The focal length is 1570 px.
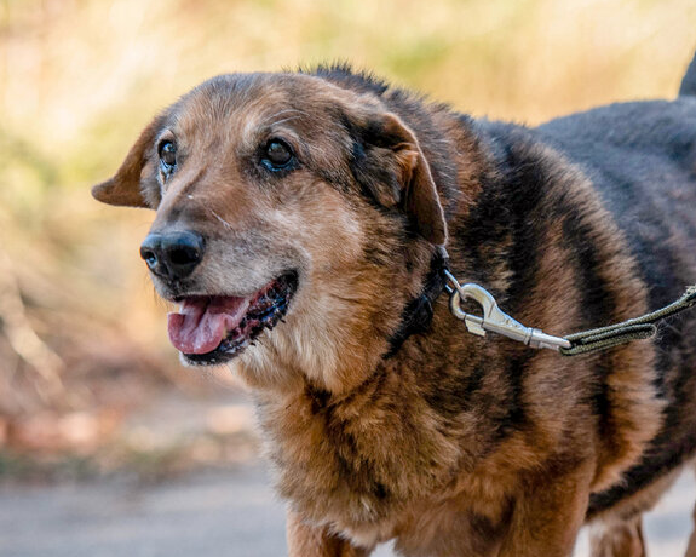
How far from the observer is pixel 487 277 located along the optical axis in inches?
141

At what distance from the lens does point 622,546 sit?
449 cm

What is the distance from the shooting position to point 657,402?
3.82 m

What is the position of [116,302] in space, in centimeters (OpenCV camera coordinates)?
(-131, 13, 890)

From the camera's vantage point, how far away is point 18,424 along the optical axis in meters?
7.91

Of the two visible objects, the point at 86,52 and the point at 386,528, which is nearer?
the point at 386,528

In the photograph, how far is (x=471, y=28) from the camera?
36.4 ft

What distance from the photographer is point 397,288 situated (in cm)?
353

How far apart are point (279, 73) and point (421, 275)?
2.18 feet

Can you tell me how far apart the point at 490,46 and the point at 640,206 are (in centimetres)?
732

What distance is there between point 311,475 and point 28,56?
21.0ft

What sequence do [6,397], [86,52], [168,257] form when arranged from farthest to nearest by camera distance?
[86,52], [6,397], [168,257]

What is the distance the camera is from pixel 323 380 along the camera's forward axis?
3.57m

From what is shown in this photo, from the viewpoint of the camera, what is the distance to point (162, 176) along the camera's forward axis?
3.82 metres

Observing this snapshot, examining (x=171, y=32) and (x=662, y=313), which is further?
(x=171, y=32)

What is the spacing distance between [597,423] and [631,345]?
0.21 m

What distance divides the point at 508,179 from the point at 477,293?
0.43 m

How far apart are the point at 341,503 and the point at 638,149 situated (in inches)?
54.1

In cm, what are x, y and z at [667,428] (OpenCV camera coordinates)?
(80, 38, 395)

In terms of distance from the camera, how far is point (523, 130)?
400 cm

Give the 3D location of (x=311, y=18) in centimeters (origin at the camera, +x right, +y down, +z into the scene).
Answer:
(-24, -174, 1056)

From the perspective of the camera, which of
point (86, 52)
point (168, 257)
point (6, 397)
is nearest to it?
point (168, 257)

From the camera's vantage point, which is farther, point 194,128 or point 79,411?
point 79,411
